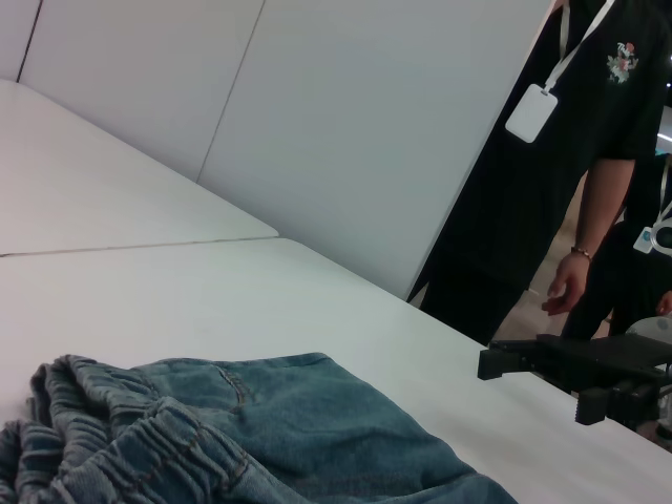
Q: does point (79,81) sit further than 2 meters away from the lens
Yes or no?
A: no
